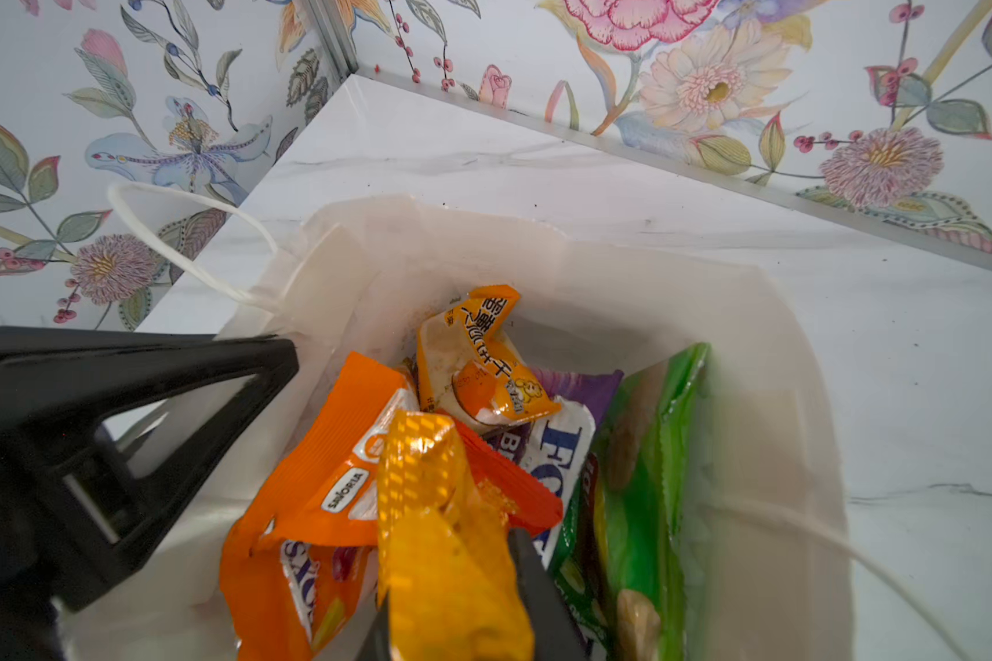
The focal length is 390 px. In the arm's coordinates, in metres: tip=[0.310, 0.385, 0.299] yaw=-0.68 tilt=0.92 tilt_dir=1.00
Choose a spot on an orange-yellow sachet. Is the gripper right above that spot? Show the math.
Orange-yellow sachet: at (441, 542)
Where the gripper would land: (461, 551)
Gap right in the image ≈ 0.000 m
Gap up in the image ≈ 0.001 m
Image right, in the arm's axes = (cos(yaw), sin(yaw)) = (cos(-0.68), sin(-0.68)) = (0.778, -0.629)
Image up, in the arm's axes = (-sin(yaw), cos(yaw)) = (0.629, 0.778)
Move = gap right × image right + gap up × image up = 0.000 × (0.778, -0.629) + 0.001 × (0.629, 0.778) = (0.001, 0.001) m
Goal = tip + move = (0.310, 0.385) + (0.001, 0.001) = (0.311, 0.386) m
Length of the move = √(0.001² + 0.001²) = 0.001 m
Lined up (within 0.02 m)? 0.001 < 0.02, so yes
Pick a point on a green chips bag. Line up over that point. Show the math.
Green chips bag: at (646, 481)
Where the gripper would land: (461, 551)
Gap right in the image ≈ 0.070 m
Gap up in the image ≈ 0.020 m
Image right, in the arm's axes = (cos(yaw), sin(yaw)) = (cos(-0.68), sin(-0.68)) = (0.778, -0.629)
Image up, in the arm's axes = (-sin(yaw), cos(yaw)) = (0.629, 0.778)
Move = gap right × image right + gap up × image up = 0.070 × (0.778, -0.629) + 0.020 × (0.629, 0.778) = (0.067, -0.028) m
Goal = tip + move = (0.310, 0.385) + (0.067, -0.028) = (0.377, 0.357) m
Length of the move = √(0.067² + (-0.028)²) = 0.073 m
Lined up before moving (within 0.02 m)? 0.073 ≥ 0.02, so no
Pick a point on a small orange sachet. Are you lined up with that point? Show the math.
Small orange sachet: at (483, 372)
Where the gripper would land: (461, 551)
Gap right in the image ≈ 0.000 m
Gap up in the image ≈ 0.072 m
Image right, in the arm's axes = (cos(yaw), sin(yaw)) = (cos(-0.68), sin(-0.68)) = (0.778, -0.629)
Image up, in the arm's axes = (-sin(yaw), cos(yaw)) = (0.629, 0.778)
Move = gap right × image right + gap up × image up = 0.000 × (0.778, -0.629) + 0.072 × (0.629, 0.778) = (0.045, 0.056) m
Goal = tip + move = (0.310, 0.385) + (0.045, 0.056) = (0.355, 0.441) m
Length of the move = √(0.045² + 0.056²) = 0.072 m
Lined up (within 0.02 m)? 0.072 ≥ 0.02, so no
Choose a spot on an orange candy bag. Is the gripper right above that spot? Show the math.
Orange candy bag: at (315, 481)
Where the gripper would land: (461, 551)
Gap right in the image ≈ -0.056 m
Gap up in the image ≈ 0.018 m
Image right, in the arm's axes = (cos(yaw), sin(yaw)) = (cos(-0.68), sin(-0.68)) = (0.778, -0.629)
Image up, in the arm's axes = (-sin(yaw), cos(yaw)) = (0.629, 0.778)
Move = gap right × image right + gap up × image up = -0.056 × (0.778, -0.629) + 0.018 × (0.629, 0.778) = (-0.032, 0.049) m
Goal = tip + move = (0.310, 0.385) + (-0.032, 0.049) = (0.278, 0.434) m
Length of the move = √((-0.032)² + 0.049²) = 0.059 m
Lined up (within 0.02 m)? 0.059 ≥ 0.02, so no
